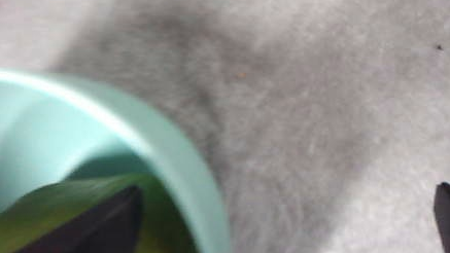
Input: How far off are the gripper fingertips from the pale teal ceramic bowl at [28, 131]?
Output: Roughly 4.0 inches.
